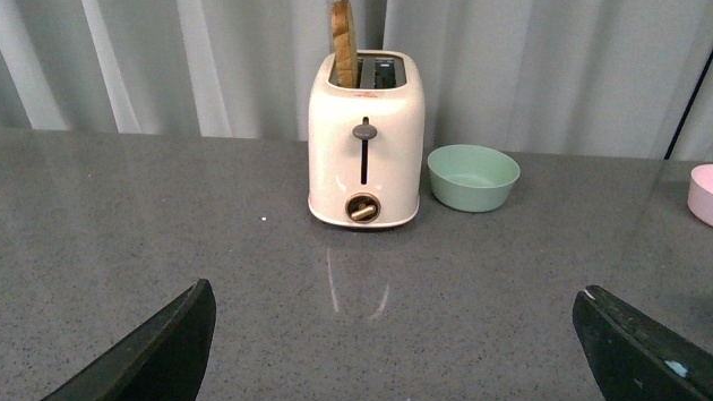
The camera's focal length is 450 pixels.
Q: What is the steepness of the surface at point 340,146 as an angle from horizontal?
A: around 89 deg
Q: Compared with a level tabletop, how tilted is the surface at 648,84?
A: around 88 deg
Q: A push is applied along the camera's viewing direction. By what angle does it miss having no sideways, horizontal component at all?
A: around 59 deg
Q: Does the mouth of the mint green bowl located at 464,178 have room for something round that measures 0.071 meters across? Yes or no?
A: yes
